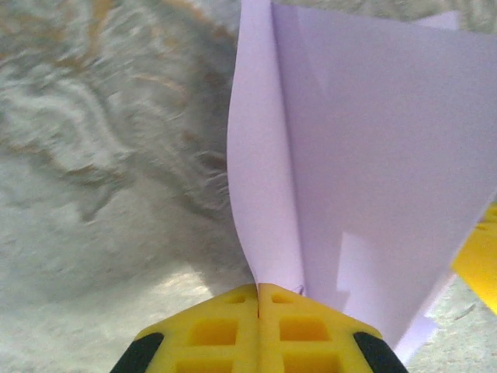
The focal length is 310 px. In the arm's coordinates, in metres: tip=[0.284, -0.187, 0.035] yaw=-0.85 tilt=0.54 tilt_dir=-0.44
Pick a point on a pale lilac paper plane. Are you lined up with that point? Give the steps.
Pale lilac paper plane: pixel (363, 131)
Spot straight below the gripper: (227, 270)
Gap right in the image: about 0.046 m
Gap up in the image: about 0.049 m
Image right, in the arm's axes = (cos(yaw), sin(yaw)) = (cos(-0.85), sin(-0.85)) = (0.660, -0.751)
Image up, in the arm's axes = (-sin(yaw), cos(yaw)) = (0.751, 0.660)
Move = gap right * image right + gap up * image up = 0.046 * (0.660, -0.751) + 0.049 * (0.751, 0.660) = (0.067, -0.002) m
Goal = tip + move = (0.284, -0.187) + (0.067, -0.002) = (0.351, -0.189) m
Length of the move = sqrt(0.067^2 + (-0.002)^2) = 0.067 m
Lined up (within 0.02 m)? 0.067 >= 0.02, so no
